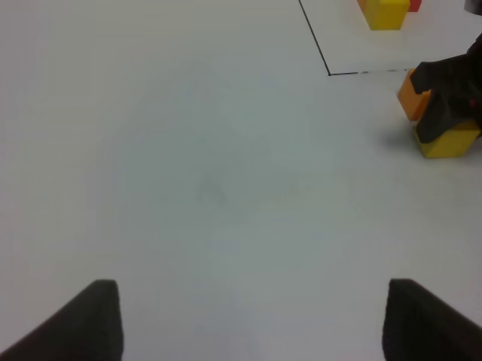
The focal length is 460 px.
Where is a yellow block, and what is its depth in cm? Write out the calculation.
Location: (384, 14)
Opposite edges: (364, 15), (405, 15)
Apparent span = 405 − 364 = 41 px
True span ≈ 5.1 cm
Depth = focal length × true span ÷ apparent span = 460 × 5.1 ÷ 41 = 57.2 cm
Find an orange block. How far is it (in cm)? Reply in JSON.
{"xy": [414, 103], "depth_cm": 49.4}
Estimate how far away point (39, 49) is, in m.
0.55
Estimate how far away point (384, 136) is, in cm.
48.7
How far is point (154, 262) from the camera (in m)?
0.39
